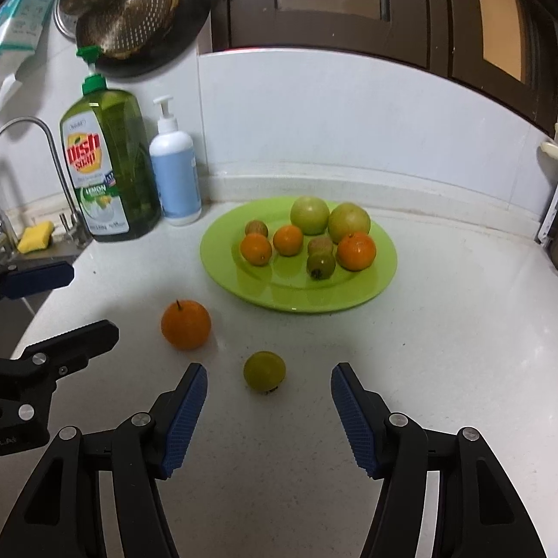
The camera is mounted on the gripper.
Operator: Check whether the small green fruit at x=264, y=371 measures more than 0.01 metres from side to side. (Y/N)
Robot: Y.
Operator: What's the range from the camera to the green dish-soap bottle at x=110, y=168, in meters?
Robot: 0.262
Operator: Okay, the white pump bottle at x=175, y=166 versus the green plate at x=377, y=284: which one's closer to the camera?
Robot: green plate
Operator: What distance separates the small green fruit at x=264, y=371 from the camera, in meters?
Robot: 0.175
